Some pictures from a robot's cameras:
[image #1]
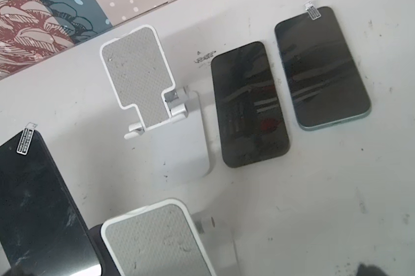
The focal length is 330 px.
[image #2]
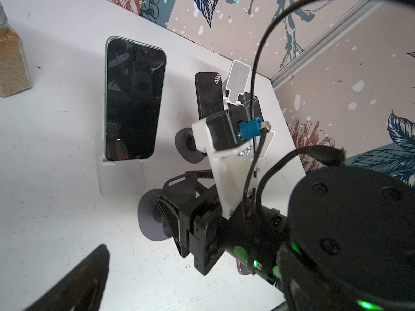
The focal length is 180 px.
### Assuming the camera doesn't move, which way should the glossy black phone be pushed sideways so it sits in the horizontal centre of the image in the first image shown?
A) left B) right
A) left

